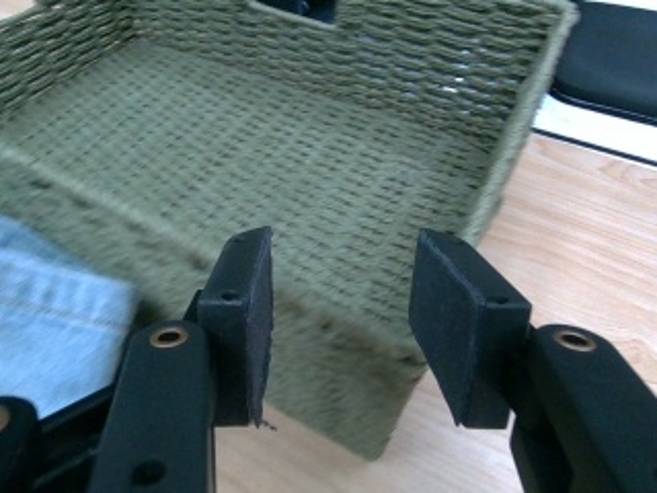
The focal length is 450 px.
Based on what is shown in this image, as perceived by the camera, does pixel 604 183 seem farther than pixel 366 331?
Yes

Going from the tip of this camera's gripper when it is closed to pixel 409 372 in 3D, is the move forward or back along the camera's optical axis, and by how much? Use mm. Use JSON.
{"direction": "forward", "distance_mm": 19}

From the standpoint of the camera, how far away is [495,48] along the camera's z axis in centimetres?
30.2

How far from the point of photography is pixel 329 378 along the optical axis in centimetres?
16.9

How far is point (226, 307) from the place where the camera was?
0.071 metres

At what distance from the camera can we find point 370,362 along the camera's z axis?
144 mm

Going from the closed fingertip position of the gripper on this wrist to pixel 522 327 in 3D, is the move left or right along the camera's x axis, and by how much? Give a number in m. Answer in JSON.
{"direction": "right", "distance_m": 0.030}

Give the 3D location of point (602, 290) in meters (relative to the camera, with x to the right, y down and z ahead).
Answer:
(0.169, 0.027, 0.286)

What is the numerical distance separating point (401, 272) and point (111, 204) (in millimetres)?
177

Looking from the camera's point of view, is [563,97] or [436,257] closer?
[436,257]

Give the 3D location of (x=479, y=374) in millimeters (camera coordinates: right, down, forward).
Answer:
(26, 22, 78)

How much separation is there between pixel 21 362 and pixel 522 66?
32.4 centimetres

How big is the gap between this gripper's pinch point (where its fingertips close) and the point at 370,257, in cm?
17.2

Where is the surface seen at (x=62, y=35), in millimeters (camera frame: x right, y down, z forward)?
(-231, -183, 370)

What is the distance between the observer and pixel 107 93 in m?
0.383

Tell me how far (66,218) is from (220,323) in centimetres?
13.9

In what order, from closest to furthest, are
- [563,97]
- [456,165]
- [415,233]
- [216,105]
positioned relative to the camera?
1. [415,233]
2. [456,165]
3. [216,105]
4. [563,97]

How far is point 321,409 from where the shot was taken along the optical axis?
195mm

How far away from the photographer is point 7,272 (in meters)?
0.158

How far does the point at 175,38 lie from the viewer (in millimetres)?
424

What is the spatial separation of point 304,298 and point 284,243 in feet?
0.501

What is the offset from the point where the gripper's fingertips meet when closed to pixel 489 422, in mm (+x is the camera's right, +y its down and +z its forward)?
(27, 25, -31)

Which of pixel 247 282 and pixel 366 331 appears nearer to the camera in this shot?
pixel 247 282

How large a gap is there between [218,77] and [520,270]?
30.5 centimetres

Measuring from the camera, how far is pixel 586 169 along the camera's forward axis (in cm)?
36.0

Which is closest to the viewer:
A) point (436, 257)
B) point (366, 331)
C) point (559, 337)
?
point (559, 337)

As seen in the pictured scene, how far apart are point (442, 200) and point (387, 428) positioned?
0.185 m
